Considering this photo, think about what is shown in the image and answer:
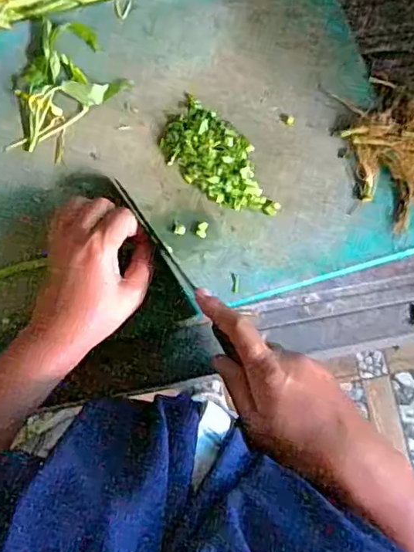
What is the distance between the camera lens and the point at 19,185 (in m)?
0.473

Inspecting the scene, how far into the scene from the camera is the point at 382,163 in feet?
1.676

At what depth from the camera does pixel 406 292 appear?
51.6 centimetres

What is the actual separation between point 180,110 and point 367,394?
1130mm

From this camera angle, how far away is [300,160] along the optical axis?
0.511 m

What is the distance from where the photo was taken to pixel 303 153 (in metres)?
0.512

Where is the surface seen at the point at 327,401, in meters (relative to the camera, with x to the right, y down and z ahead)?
(0.078, 0.083, 0.392)

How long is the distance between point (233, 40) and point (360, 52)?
120mm

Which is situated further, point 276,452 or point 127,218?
point 127,218

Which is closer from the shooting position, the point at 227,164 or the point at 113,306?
the point at 113,306

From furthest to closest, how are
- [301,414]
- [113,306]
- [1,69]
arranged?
[1,69], [113,306], [301,414]

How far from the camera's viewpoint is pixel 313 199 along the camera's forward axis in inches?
19.90

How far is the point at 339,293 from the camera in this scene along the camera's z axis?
508 mm

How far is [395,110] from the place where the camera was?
20.74 inches

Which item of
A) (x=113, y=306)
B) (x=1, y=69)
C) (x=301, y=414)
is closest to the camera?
(x=301, y=414)

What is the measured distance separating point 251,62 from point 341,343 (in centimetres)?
26.2

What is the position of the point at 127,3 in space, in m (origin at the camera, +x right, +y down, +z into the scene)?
(-0.073, -0.249, 0.516)

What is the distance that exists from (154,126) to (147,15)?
0.109 meters

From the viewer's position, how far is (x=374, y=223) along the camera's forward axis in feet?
1.667

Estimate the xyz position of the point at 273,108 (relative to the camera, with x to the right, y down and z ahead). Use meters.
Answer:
(0.058, -0.149, 0.518)

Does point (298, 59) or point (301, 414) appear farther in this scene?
point (298, 59)

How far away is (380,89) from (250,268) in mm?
210

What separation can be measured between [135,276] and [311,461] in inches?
7.14
